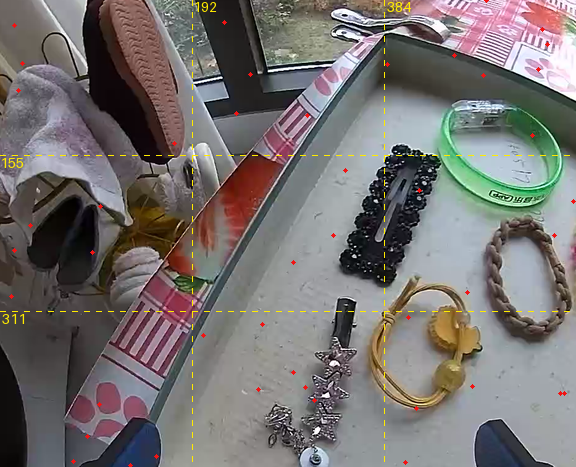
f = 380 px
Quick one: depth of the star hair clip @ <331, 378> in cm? 15.3
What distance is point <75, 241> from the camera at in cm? 62.2
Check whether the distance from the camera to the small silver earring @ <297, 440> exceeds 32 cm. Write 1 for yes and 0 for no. 0
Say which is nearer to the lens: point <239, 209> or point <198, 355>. point <198, 355>
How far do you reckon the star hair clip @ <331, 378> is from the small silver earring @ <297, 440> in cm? 3.1
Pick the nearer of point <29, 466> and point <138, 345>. point <138, 345>
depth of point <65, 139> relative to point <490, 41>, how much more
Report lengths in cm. 7.5
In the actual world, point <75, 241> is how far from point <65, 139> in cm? 33.5
